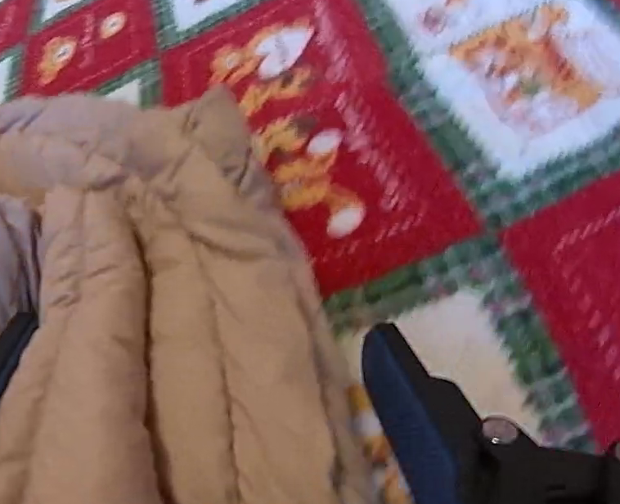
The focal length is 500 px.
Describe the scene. A puffy, quilted item that looks like a jacket lies on a patterned cloth with printed squares and checked borders. Dark gripper parts show at the lower right and the left edge. The picture is somewhat blurry.
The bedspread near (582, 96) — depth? 13.8 centimeters
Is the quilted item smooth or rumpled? It is rumpled, with deep folds running along it.
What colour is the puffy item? It is tan.
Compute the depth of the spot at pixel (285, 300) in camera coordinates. 10.6 centimeters
